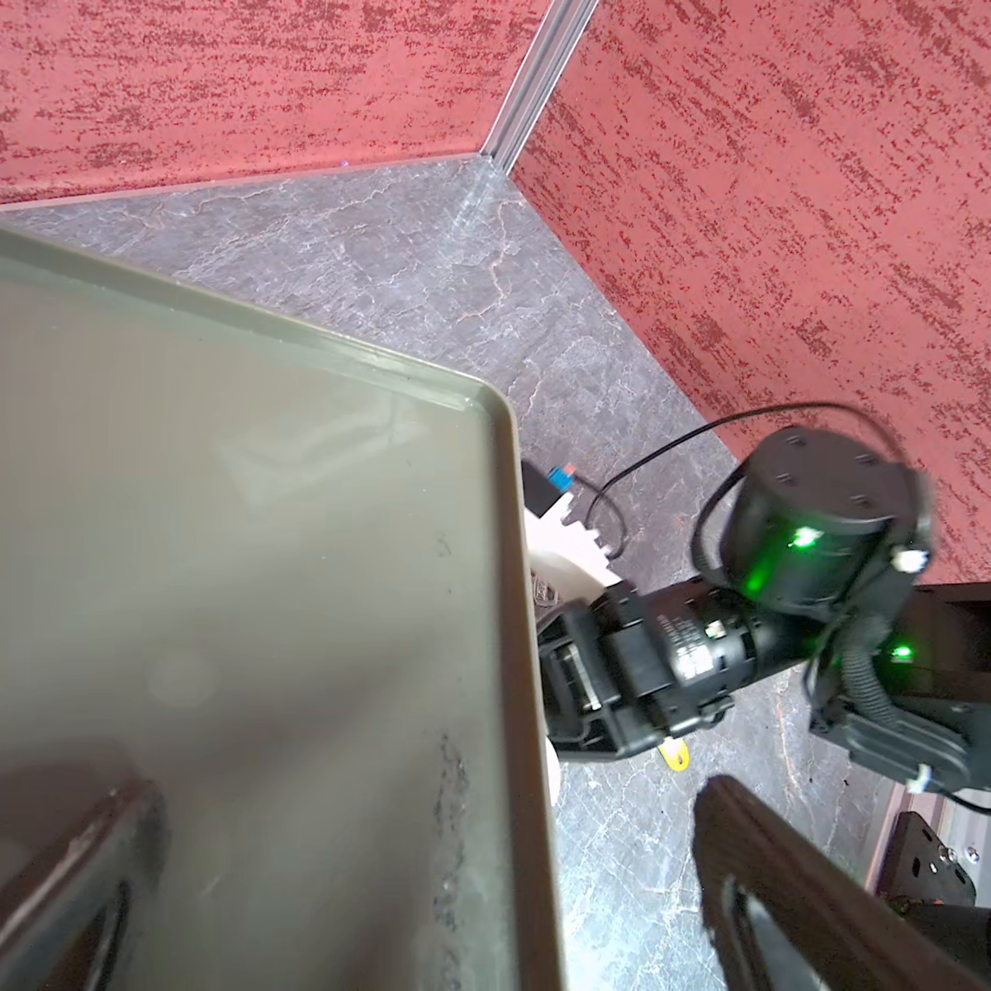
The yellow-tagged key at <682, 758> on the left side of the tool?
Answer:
No.
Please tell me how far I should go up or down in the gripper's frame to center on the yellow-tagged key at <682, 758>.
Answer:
Down 9.9 inches.
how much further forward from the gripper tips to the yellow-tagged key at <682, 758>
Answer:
Roughly 8.3 inches.
